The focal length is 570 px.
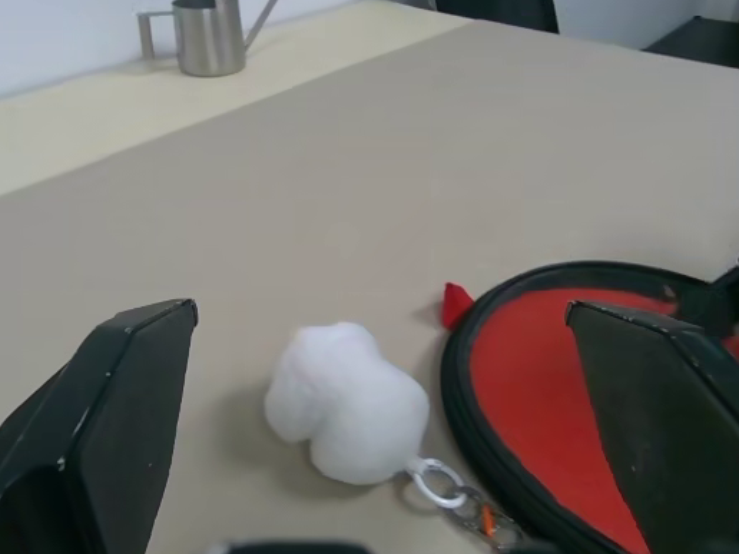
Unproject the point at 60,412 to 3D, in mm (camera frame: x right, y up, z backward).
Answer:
(-35, -16, -62)

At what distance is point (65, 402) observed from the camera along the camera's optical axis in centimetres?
6.3

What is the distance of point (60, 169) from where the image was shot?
425mm

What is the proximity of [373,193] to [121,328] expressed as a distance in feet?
1.070

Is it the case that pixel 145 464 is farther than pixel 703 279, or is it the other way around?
pixel 703 279

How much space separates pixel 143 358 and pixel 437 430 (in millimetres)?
179

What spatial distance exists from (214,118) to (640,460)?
49.3cm

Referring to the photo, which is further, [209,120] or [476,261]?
[209,120]

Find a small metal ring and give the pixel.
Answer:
(437, 484)

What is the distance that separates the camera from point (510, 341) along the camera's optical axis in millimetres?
263

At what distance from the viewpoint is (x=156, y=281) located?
0.313 meters

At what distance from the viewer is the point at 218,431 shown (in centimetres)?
23.1

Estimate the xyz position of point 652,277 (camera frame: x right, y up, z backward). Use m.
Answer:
(0.147, 0.000, -0.302)

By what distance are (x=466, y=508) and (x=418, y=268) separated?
148mm

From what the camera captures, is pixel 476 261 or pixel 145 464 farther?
pixel 476 261

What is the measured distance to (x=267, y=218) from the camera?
1.207ft

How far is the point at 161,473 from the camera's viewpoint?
81 millimetres

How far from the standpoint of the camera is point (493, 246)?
1.128 ft

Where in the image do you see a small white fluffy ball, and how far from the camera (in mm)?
(345, 404), 210 mm
